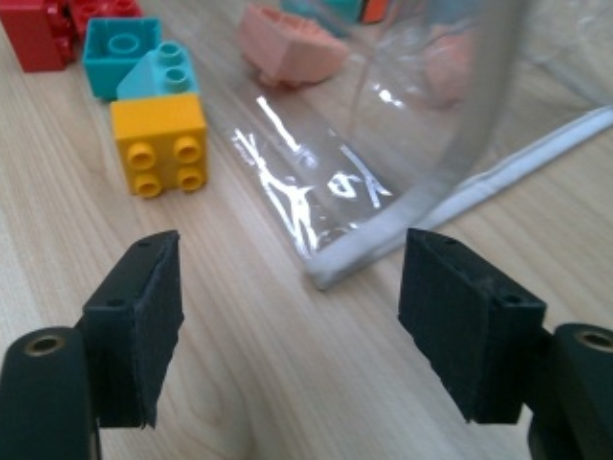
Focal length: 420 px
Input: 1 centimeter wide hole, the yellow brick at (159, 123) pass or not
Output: No
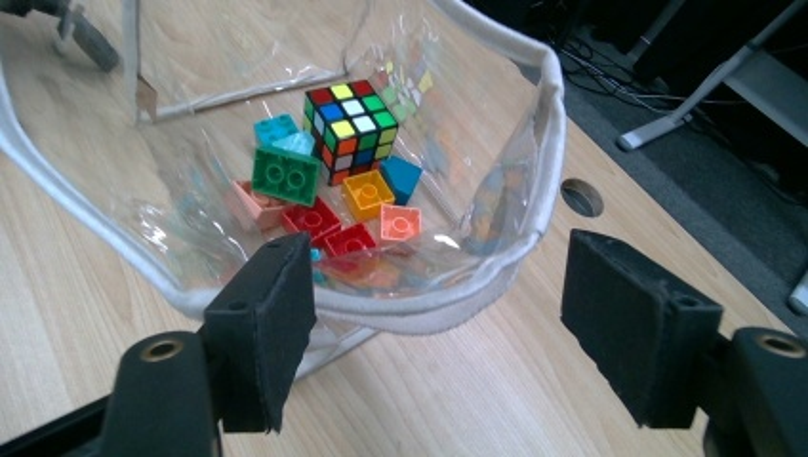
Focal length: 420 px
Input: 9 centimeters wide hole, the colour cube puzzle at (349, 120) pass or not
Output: Yes
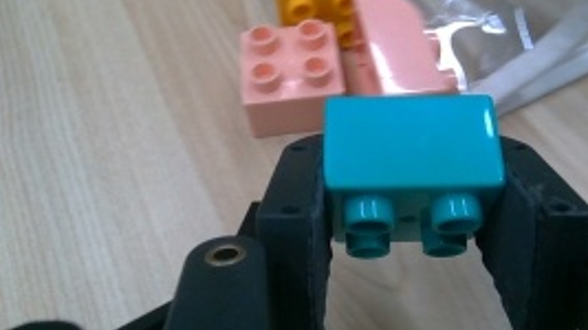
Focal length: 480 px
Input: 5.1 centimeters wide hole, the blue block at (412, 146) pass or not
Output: Yes
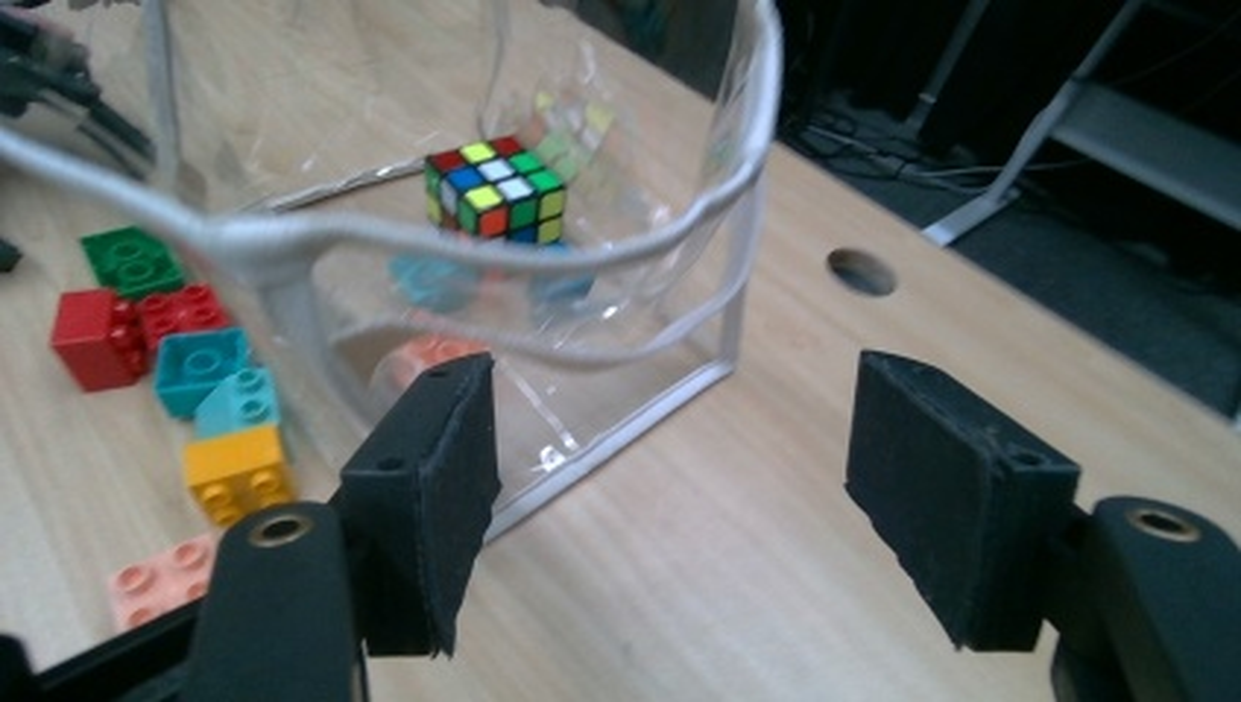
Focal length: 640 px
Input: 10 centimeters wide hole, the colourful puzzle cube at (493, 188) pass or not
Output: Yes
